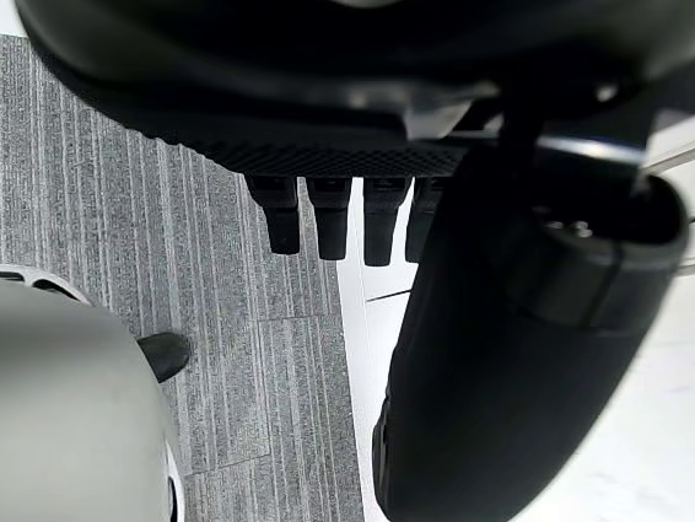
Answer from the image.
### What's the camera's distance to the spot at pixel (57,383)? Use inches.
About 5.4 in from the camera.

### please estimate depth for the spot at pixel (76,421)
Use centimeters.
Somewhere near 13.4 cm.

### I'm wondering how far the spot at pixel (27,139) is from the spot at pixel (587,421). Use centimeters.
Roughly 70.0 cm in a straight line.

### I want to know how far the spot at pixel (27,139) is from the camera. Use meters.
That's 0.525 m.

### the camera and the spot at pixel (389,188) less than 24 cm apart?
yes

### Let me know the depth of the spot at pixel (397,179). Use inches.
Somewhere near 3.8 in.

